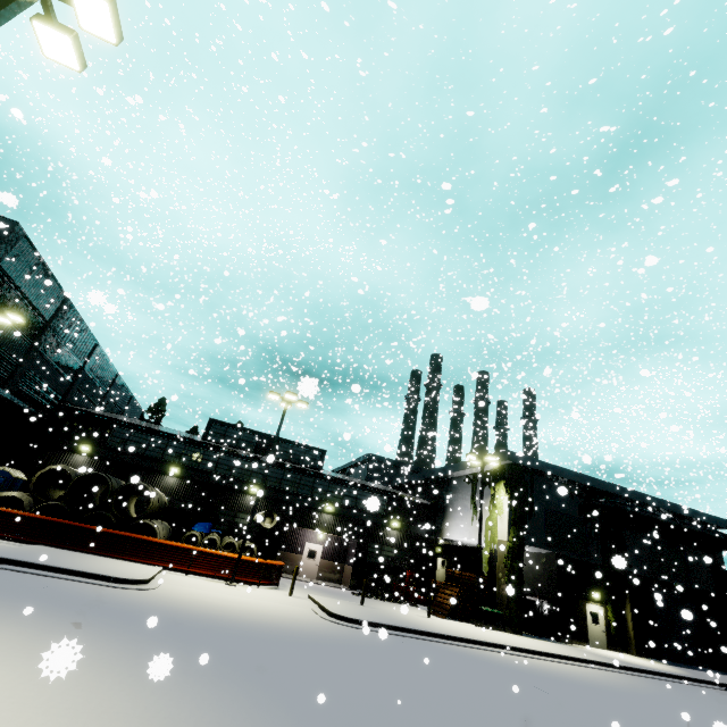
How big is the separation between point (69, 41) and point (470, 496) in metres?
31.3

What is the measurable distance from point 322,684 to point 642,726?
916 centimetres

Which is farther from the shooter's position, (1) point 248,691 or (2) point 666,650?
(2) point 666,650

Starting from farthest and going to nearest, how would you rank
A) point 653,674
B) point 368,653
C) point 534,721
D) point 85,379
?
point 85,379, point 653,674, point 368,653, point 534,721

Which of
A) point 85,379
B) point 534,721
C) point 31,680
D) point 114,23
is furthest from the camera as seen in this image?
point 85,379

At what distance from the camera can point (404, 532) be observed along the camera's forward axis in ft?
102

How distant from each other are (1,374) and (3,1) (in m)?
26.0

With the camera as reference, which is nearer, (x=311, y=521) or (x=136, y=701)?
(x=136, y=701)

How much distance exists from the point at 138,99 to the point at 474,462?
85.2 ft

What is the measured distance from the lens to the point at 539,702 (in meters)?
9.95

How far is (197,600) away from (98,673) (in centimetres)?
819

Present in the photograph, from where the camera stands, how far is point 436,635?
15789 millimetres

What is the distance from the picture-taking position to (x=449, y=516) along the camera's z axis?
31109 millimetres

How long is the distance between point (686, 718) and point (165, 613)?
474 inches

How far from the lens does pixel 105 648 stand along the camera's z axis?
728 centimetres

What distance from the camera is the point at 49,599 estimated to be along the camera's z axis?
968cm

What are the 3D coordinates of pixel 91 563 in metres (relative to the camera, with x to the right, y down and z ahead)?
(-10.79, 7.95, 14.41)

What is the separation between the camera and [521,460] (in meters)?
25.4

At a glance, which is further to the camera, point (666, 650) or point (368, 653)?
point (666, 650)

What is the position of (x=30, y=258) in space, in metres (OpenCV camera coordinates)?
(-20.71, -6.53, 22.58)

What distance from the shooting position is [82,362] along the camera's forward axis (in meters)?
32.9

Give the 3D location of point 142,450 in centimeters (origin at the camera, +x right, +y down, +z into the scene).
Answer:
(-1629, 641, 2680)

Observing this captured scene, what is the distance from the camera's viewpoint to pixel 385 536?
30266mm
